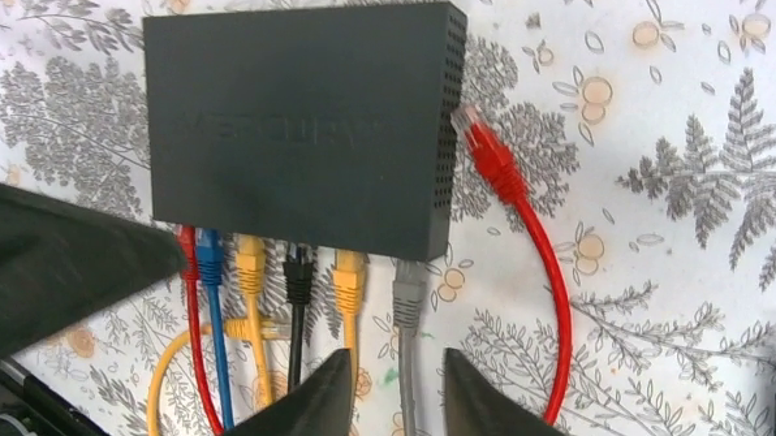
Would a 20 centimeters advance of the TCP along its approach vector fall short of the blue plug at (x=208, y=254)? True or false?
false
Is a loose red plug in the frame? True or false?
true
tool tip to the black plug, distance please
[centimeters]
11.7
